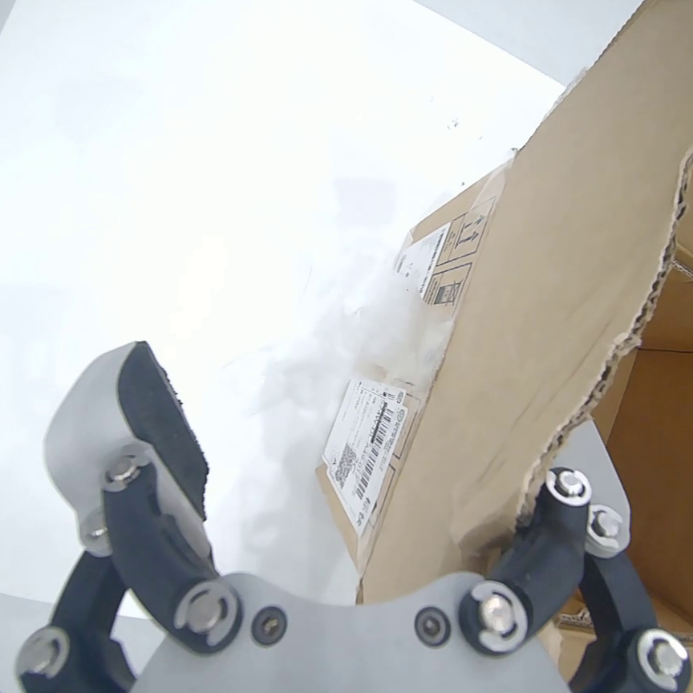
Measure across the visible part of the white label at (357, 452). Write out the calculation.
Actual size ≈ 8.1 cm
Edge pixels: (341, 501), (382, 384)
Apparent size = √((382 − 341)² + (501 − 384)²) = 124 px
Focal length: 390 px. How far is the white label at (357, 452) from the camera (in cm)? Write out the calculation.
Depth = focal length × actual size ÷ apparent size = 390 × 8.1 ÷ 124 = 25.5 cm
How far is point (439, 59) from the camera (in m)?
0.341
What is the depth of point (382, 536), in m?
0.173
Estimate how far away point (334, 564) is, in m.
0.347
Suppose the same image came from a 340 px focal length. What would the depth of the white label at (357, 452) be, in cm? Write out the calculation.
Depth = focal length × actual size ÷ apparent size = 340 × 8.1 ÷ 124 = 22.2 cm
